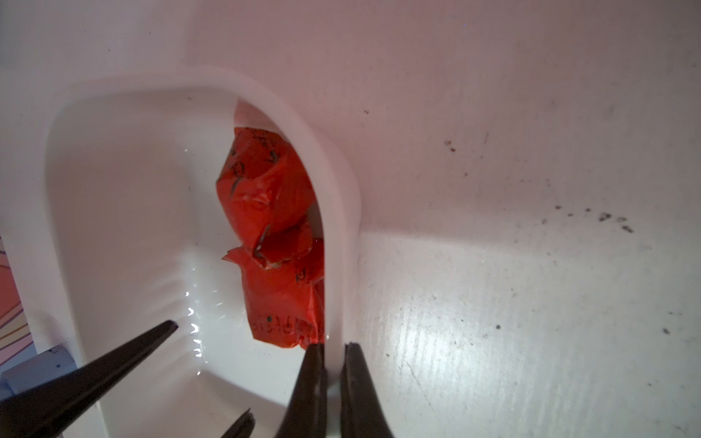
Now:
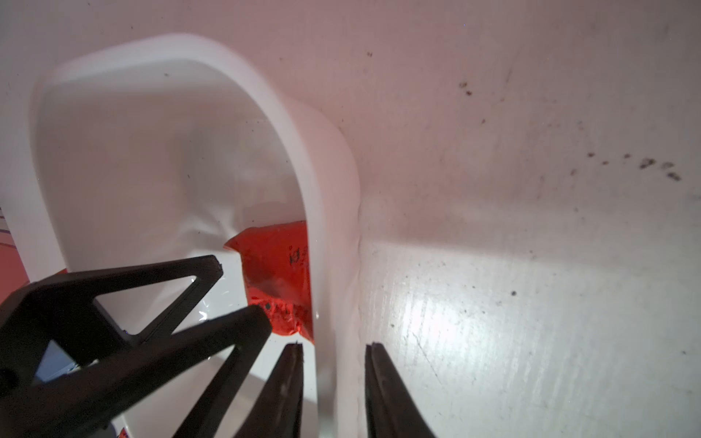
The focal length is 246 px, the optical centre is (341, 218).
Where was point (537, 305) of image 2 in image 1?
[519, 339]
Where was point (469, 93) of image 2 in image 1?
[453, 150]
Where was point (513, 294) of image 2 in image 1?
[497, 327]
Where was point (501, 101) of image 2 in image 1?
[480, 158]
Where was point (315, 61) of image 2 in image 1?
[318, 114]
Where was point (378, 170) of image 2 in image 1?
[374, 211]
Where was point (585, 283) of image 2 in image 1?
[560, 319]
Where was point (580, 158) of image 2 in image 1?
[549, 210]
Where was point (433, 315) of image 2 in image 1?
[426, 346]
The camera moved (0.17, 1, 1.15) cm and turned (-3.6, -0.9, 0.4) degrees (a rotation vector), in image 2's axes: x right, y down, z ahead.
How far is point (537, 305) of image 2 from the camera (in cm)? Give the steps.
In image 1: (519, 339)
Lens distortion: small, but non-square pixels can throw off triangulation
Depth by eye ≈ 10.7 cm
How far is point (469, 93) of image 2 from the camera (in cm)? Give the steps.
In image 1: (453, 150)
Lens distortion: small, but non-square pixels can throw off triangulation
Depth by eye ≈ 9.8 cm
